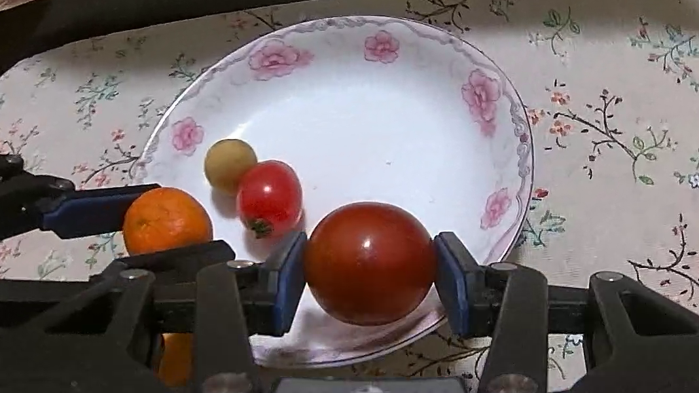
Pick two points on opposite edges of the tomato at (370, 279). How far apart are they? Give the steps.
True size ≈ 3.4 cm
Opposite edges: (370, 202), (370, 325)
Size in the image = 325 - 202 = 123 px
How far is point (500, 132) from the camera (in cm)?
20.5
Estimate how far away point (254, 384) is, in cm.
5.7
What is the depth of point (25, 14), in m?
0.355
